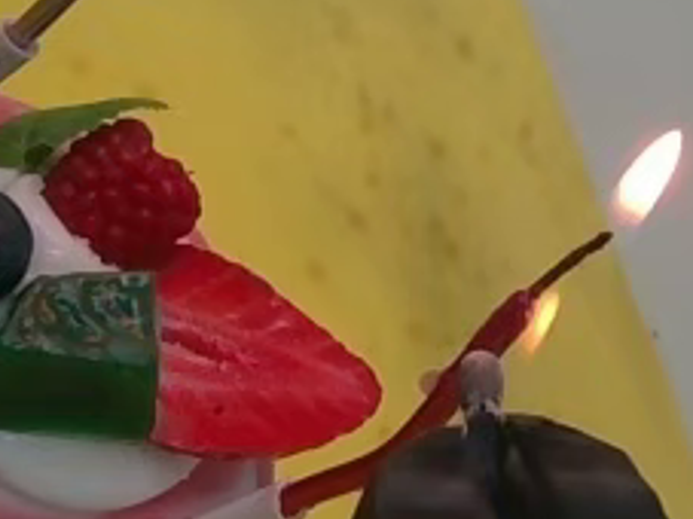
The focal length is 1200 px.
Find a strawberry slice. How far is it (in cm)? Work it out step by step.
Pixel: (254, 380)
Edges: (158, 349), (351, 353)
Size in pixels = sqrt((351 - 158)^2 + (353 - 349)^2) = 193 px
Real size: about 2.4 cm
Depth = focal length * real size / size in pixels = 1200 * 2.4 / 193 = 14.9 cm
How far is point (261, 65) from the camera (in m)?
0.324
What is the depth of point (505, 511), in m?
0.083
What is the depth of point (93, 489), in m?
0.133
